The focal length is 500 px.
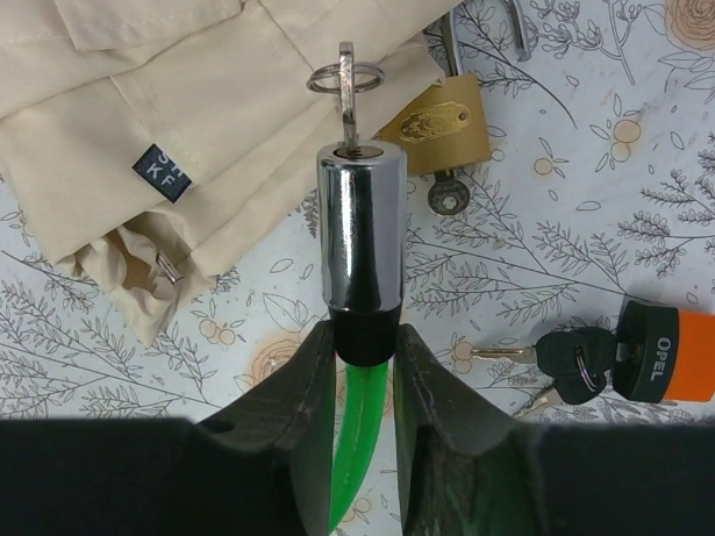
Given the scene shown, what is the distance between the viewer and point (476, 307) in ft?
0.810

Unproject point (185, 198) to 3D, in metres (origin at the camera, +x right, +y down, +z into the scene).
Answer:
(-0.074, -0.030, 0.218)

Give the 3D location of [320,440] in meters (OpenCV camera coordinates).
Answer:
(-0.005, 0.025, 0.073)

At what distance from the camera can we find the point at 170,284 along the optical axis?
9.16 inches

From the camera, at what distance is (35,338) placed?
261 millimetres

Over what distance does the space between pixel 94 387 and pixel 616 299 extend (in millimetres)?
269

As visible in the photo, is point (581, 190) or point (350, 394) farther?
point (581, 190)

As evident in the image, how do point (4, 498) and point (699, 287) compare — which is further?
point (699, 287)

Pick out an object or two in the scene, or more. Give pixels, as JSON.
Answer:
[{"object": "cable lock", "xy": [362, 233]}]

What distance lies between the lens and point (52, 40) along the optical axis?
0.188 meters

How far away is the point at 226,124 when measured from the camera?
0.669ft

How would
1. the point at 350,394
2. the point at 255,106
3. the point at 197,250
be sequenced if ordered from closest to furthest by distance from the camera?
the point at 350,394
the point at 255,106
the point at 197,250

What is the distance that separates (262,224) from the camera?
22.7cm

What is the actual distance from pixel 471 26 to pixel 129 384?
24.5cm

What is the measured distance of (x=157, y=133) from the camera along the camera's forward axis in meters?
0.205

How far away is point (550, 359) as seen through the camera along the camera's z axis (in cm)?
23.1

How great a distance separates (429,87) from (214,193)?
0.105m

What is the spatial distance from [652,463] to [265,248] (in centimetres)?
22.8
